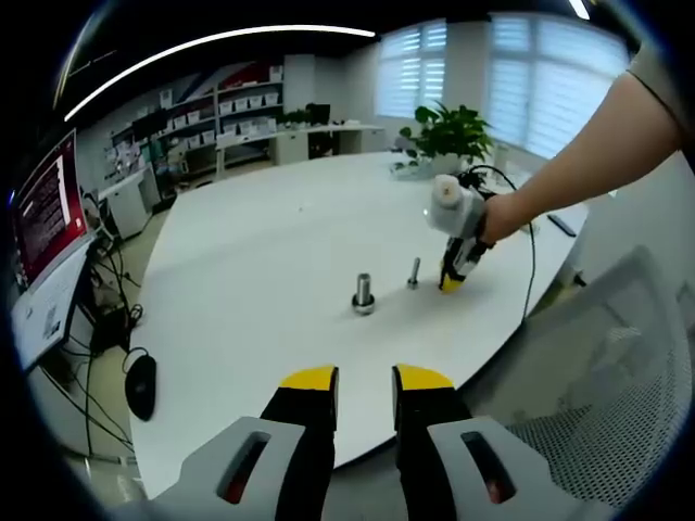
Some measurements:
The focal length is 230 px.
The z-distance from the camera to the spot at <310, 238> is 522 mm.
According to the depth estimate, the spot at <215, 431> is 187 mm from the camera.
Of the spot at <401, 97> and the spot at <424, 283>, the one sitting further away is the spot at <401, 97>.
